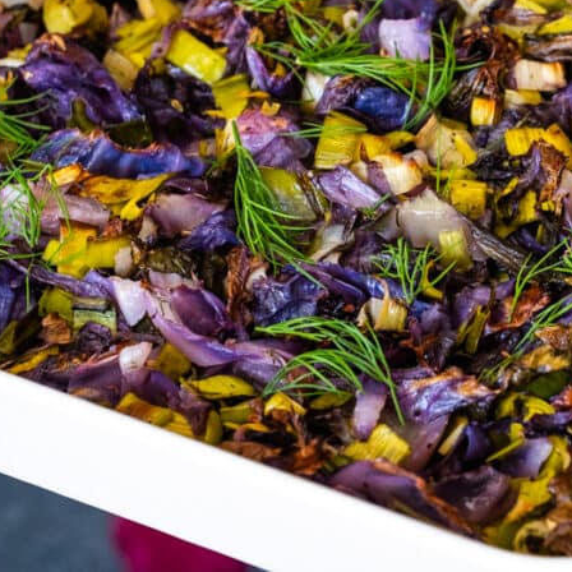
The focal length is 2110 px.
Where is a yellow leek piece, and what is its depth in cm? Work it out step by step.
Position in the image: (121, 193)
Opposite edges: (81, 192), (153, 190)
Size in pixels = √((153 − 81)² + (192 − 190)²) = 72 px
Actual size ≈ 1.9 cm
Depth = focal length × actual size / size in pixels = 2110 × 1.9 / 72 = 55.7 cm
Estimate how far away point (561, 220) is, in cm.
51.4
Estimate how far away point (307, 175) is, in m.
0.532
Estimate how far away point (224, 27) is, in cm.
58.0
